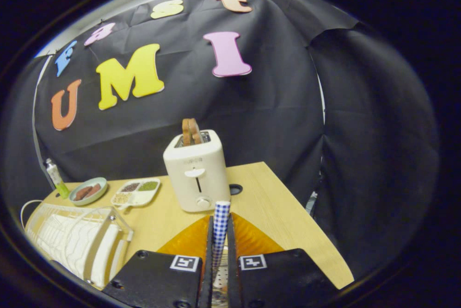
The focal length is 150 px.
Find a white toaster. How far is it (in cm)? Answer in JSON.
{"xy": [195, 161], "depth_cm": 27.1}
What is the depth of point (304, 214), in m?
0.261
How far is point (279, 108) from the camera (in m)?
0.572
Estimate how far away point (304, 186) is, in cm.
71.9
